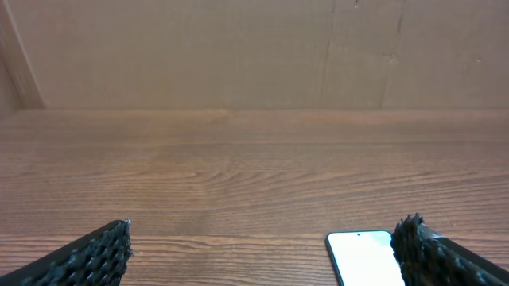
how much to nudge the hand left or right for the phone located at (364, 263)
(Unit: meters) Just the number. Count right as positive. 0.115
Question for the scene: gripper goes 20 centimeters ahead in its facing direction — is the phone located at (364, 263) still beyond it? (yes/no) no
